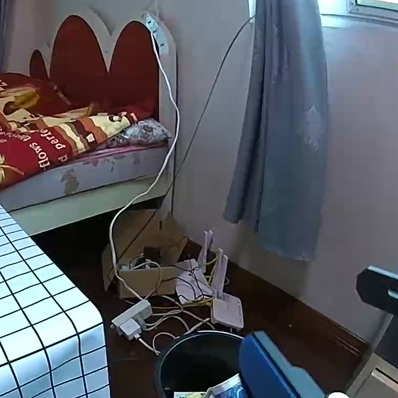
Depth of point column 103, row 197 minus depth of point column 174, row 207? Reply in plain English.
Approximately -30.6 centimeters.

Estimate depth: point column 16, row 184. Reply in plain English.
Roughly 77.0 centimeters.

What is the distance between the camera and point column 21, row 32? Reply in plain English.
Depth: 182.4 centimeters.

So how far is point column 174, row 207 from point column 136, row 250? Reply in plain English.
About 24.5 centimeters apart.

